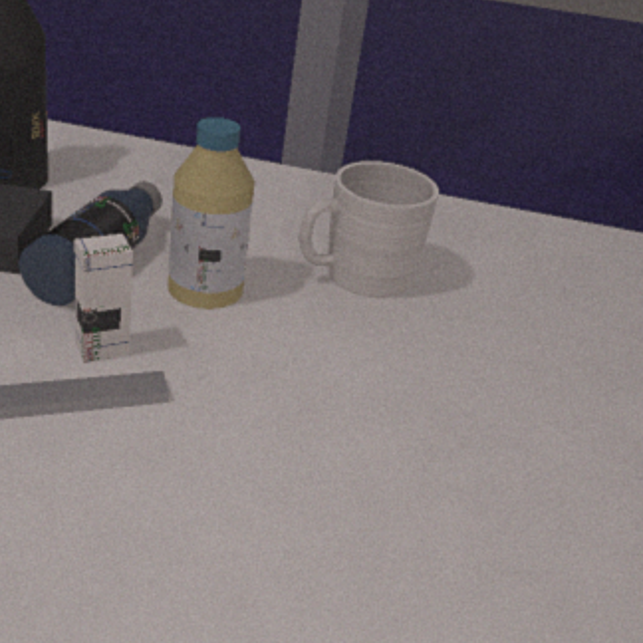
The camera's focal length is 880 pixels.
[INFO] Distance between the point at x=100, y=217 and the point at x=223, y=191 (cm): 10.9 centimetres
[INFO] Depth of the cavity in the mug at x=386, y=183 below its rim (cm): 7.9 centimetres
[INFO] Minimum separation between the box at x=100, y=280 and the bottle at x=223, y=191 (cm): 6.4 centimetres
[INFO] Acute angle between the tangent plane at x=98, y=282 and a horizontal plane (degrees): 90 deg
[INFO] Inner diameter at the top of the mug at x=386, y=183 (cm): 7.3 centimetres
